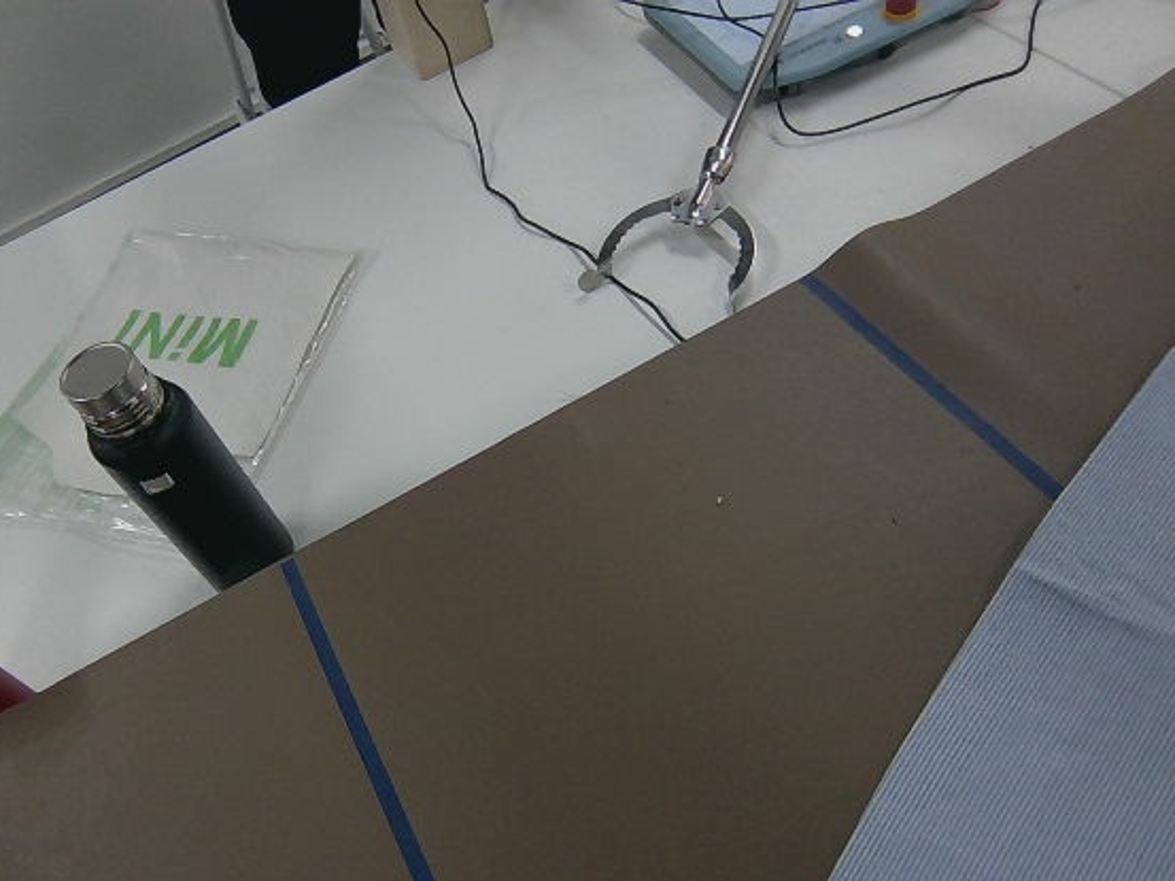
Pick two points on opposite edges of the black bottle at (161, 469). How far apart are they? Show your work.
Real size ≈ 6.5 cm
Edge pixels: (130, 493), (214, 431)
Apparent size = √((214 - 130)² + (493 - 431)²) = 104 px
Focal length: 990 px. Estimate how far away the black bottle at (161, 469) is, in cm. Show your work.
Distance from the camera = focal length · real size / apparent size = 990 · 6.5 / 104 = 61.9 cm
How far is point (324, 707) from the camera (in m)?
0.574
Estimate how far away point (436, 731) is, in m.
0.551
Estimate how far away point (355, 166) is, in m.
1.050
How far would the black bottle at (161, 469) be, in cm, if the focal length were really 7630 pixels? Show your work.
Distance from the camera = focal length · real size / apparent size = 7630 · 6.5 / 104 = 476.9 cm
